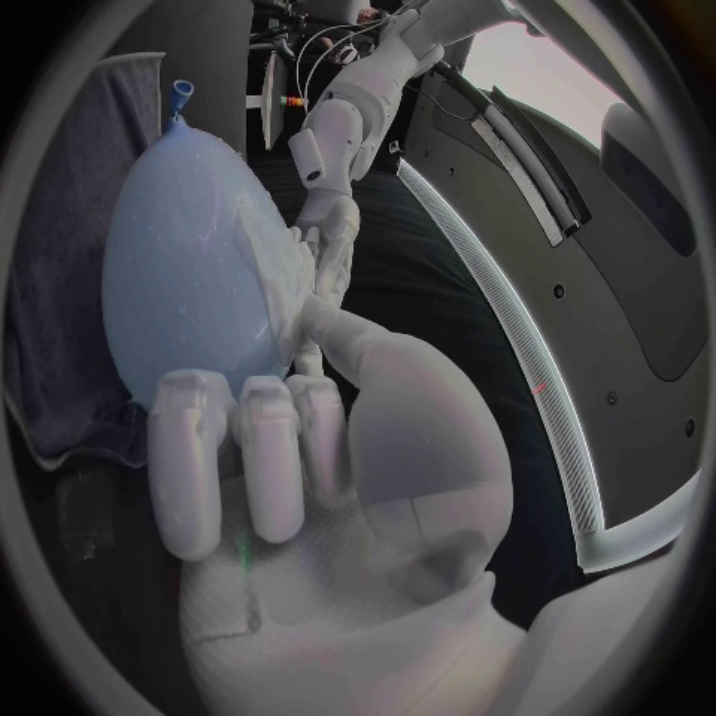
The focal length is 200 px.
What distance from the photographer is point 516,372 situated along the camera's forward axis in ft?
3.831

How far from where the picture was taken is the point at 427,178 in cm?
178.4

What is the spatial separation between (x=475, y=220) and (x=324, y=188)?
1.735 meters

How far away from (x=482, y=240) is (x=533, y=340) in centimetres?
75.8

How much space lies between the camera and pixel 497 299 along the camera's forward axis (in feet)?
4.305

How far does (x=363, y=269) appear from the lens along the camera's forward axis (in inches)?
43.79

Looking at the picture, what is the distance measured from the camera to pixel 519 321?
1.158 metres

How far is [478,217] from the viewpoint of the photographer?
4.408 feet

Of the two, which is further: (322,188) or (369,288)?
(369,288)

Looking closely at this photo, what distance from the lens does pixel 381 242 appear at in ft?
4.235

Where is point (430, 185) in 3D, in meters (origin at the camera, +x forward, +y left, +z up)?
(1.767, -0.832, 1.468)

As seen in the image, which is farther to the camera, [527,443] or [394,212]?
[394,212]

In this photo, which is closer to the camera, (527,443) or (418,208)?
(527,443)

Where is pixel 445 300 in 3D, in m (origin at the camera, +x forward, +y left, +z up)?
(1.229, -0.612, 0.299)

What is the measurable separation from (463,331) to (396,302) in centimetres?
47.7

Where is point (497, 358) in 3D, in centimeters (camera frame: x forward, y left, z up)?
(115.8, -98.1, -0.9)

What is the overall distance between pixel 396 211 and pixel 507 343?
130.4cm

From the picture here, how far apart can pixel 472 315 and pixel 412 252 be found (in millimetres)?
559

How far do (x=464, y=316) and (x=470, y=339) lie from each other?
14.7cm

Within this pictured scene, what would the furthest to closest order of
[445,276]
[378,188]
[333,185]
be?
[378,188] > [445,276] > [333,185]

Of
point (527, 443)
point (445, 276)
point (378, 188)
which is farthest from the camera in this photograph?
point (378, 188)

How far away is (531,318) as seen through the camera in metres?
1.066

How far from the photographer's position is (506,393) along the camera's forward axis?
1.049 meters
